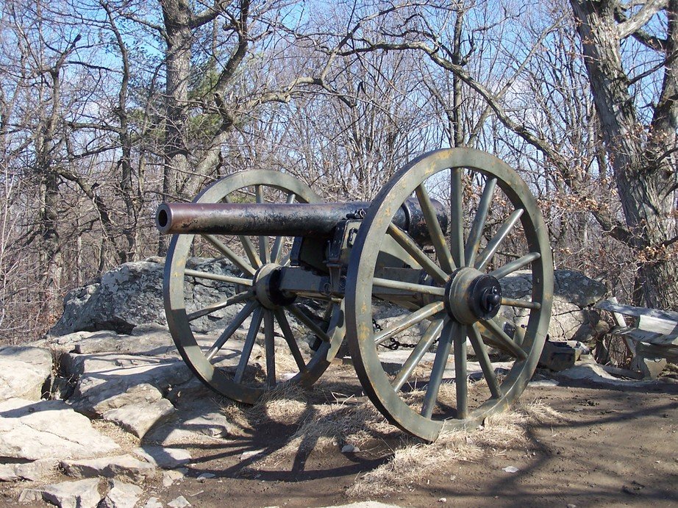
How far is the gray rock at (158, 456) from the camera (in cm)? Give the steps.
Opposite edges: (133, 453), (191, 459)
Real size ≈ 38.7 cm
Apparent size = sqrt((191 - 133)^2 + (459 - 453)^2) = 58 px
Focal length ≈ 670 px
Distance = focal length * real size / apparent size = 670 * 38.7 / 58 = 447.1 cm
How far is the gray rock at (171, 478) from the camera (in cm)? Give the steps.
Opposite edges: (162, 483), (183, 472)
Real size ≈ 15.3 cm
Apparent size = sqrt((183 - 162)^2 + (483 - 472)^2) = 24 px
Distance = focal length * real size / apparent size = 670 * 15.3 / 24 = 427.1 cm
